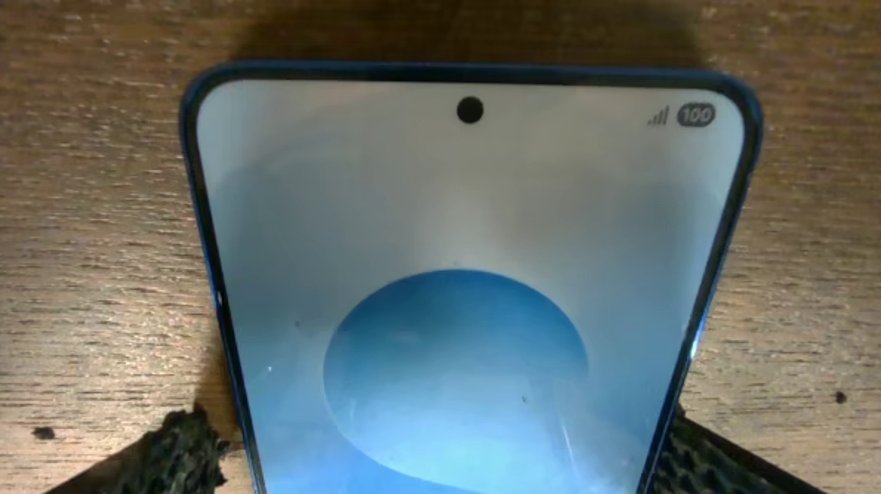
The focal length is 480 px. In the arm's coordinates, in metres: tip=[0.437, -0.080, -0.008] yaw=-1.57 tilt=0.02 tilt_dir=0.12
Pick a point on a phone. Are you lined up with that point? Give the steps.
Phone: pixel (467, 216)
Where the gripper would land: (428, 436)
Gap right in the image ~ 0.005 m
Gap up in the image ~ 0.049 m
Image right, in the arm's axes = (cos(yaw), sin(yaw)) = (cos(-1.57), sin(-1.57)) = (0.001, -1.000)
Image up, in the arm's axes = (-sin(yaw), cos(yaw)) = (1.000, 0.001)
Move = gap right * image right + gap up * image up = 0.005 * (0.001, -1.000) + 0.049 * (1.000, 0.001) = (0.049, -0.005) m
New position = tip + move = (0.437, -0.080) + (0.049, -0.005) = (0.486, -0.085) m
Distance to move = sqrt(0.049**2 + (-0.005)**2) = 0.049 m
Lined up (within 0.02 m)? 0.049 >= 0.02, so no
